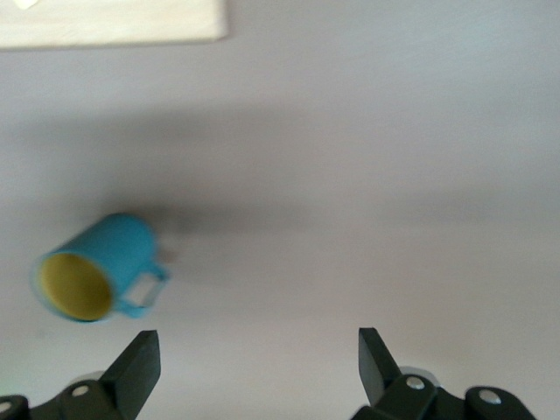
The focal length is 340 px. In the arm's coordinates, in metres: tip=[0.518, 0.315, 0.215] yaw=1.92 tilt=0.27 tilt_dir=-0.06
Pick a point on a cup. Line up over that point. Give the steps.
Cup: at (96, 280)
Spot straight below the gripper: (291, 197)
Error right in the picture ≈ -0.184 m
Error up in the picture ≈ -0.064 m
Picture right, in the arm's axes = (cos(yaw), sin(yaw)) = (cos(1.92), sin(1.92)) = (-0.342, 0.940)
Picture up, in the arm's axes = (-sin(yaw), cos(yaw)) = (-0.940, -0.342)
Move = error right × picture right + error up × picture up = -0.184 × (-0.342, 0.940) + (-0.064) × (-0.940, -0.342) = (0.123, -0.151) m
Goal = tip + move = (0.518, 0.315) + (0.123, -0.151) = (0.641, 0.164) m
Length of the move = √(0.123² + (-0.151)²) = 0.195 m
Lined up before the move (within 0.02 m)? 0.195 ≥ 0.02, so no
